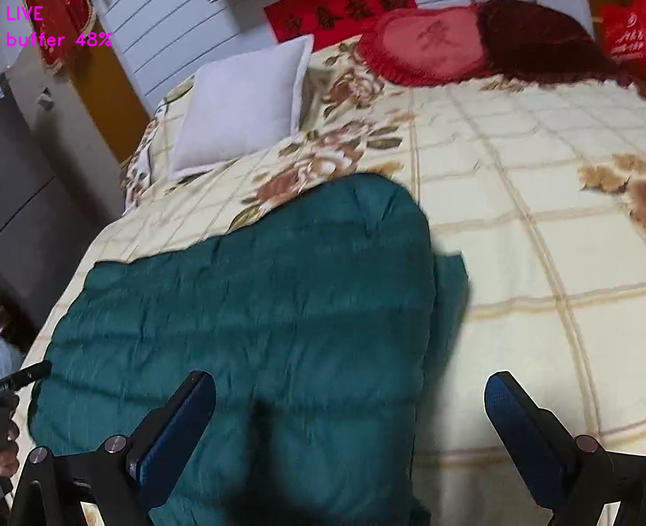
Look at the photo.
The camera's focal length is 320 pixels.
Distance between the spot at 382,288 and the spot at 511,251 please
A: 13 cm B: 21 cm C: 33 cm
A
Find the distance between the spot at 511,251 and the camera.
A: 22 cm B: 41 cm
A
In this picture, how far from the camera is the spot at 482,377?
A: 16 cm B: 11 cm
A
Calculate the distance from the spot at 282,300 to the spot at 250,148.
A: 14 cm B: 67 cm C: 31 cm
B
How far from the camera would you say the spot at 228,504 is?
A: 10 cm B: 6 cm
A
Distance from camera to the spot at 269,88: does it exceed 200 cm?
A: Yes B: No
B
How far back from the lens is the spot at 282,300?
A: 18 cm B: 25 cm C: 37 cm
A
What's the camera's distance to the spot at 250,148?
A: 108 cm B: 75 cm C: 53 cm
B
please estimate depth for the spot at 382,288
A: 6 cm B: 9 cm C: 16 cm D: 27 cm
C
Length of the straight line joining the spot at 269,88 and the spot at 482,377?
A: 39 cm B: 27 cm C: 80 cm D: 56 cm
C
